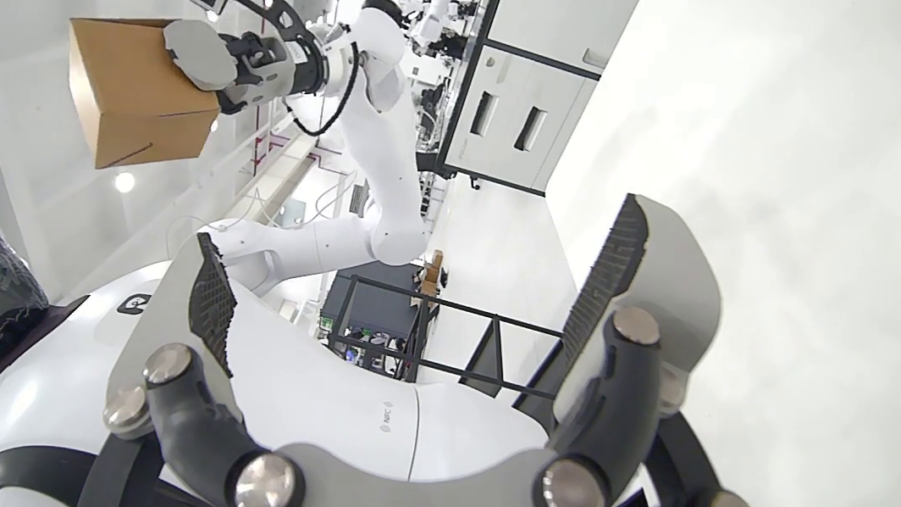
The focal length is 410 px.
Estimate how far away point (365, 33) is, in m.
0.451
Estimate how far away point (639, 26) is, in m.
0.635
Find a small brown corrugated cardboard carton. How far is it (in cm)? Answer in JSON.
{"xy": [137, 107], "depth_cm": 27.8}
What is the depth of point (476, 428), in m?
0.491
